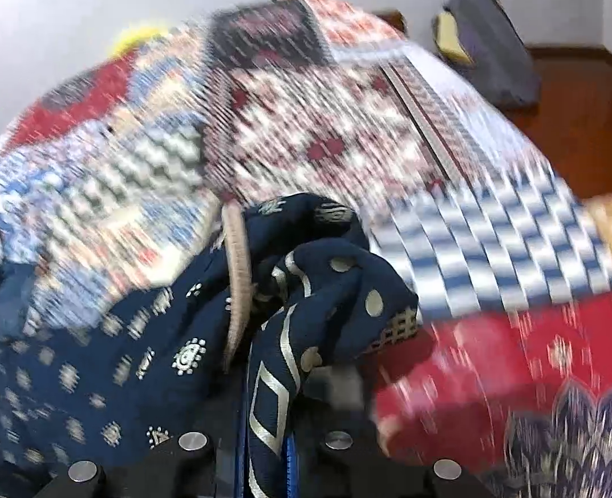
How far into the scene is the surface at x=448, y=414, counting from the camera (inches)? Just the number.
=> 4.5
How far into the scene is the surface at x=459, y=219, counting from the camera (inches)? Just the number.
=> 7.4
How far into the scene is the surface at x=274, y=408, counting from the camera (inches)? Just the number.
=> 3.4
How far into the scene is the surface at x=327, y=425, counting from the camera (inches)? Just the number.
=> 3.3
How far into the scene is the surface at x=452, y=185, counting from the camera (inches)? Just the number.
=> 8.4
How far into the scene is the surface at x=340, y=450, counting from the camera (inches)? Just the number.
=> 2.8
